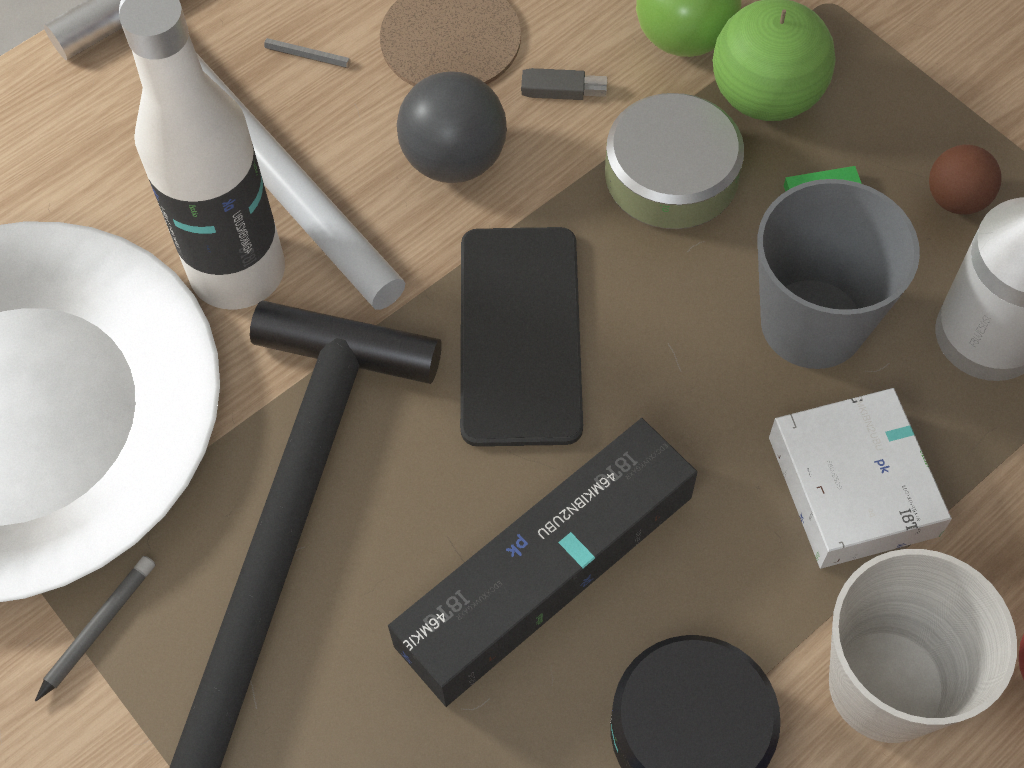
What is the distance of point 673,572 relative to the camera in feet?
2.693

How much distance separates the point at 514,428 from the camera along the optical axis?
854 mm

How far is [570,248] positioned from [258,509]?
0.810 ft

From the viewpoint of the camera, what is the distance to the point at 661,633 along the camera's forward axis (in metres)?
0.805

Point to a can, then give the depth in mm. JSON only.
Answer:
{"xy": [673, 160], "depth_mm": 908}

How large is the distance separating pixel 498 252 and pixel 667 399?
14.0 centimetres

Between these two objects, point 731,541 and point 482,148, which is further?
point 482,148

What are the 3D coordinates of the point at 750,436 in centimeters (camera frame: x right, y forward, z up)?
(13.8, 85.9, -3.0)

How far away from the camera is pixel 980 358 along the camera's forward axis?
0.856 meters

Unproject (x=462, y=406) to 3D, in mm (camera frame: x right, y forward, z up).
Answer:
(-29, 862, -13)

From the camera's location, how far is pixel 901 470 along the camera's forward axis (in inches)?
32.18

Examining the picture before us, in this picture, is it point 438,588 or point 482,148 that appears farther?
point 482,148

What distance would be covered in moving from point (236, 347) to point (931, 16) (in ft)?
1.693

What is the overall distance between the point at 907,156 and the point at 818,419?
218mm

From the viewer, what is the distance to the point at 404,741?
780 mm

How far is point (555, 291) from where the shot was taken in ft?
2.942

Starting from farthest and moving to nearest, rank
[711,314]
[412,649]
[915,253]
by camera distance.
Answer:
[711,314]
[915,253]
[412,649]

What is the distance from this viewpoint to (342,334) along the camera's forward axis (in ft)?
2.836

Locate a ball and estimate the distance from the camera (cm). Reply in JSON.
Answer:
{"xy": [451, 127], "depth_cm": 89.1}
